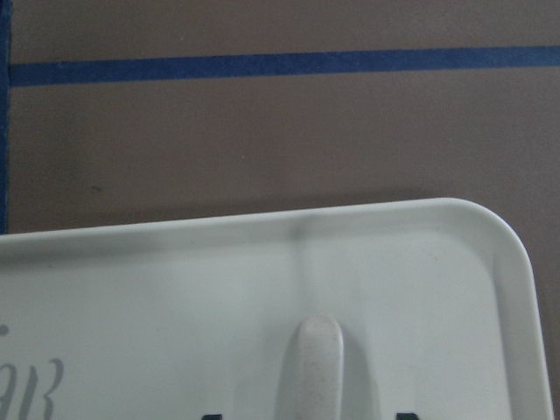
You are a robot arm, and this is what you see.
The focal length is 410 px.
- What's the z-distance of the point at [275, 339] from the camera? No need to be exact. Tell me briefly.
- It's about 16 cm away.
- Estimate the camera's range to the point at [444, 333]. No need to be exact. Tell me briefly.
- It's about 17 cm away.
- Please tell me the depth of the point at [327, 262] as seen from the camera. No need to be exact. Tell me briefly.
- I'd estimate 17 cm.
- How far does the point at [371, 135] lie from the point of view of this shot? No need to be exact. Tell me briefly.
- Around 18 cm.
